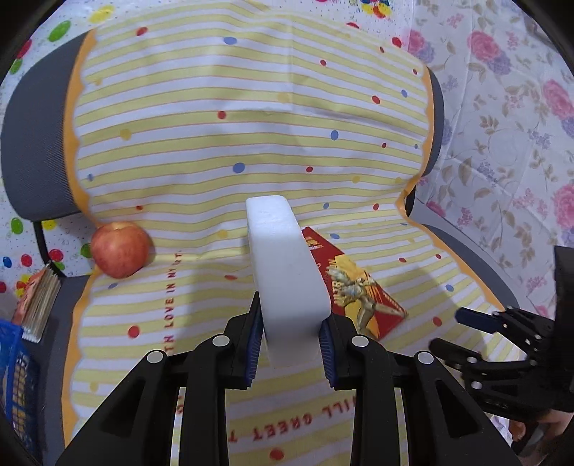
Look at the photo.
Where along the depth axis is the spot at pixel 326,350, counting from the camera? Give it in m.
Estimated at 0.079 m.
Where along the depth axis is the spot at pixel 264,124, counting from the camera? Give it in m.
Estimated at 0.225 m.
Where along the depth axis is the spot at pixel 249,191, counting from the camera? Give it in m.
Estimated at 0.277 m.
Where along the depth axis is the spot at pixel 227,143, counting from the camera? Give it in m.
Estimated at 0.221 m.
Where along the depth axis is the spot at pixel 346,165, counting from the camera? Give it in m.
Estimated at 0.307 m.
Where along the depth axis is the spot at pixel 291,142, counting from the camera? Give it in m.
Estimated at 0.254 m.
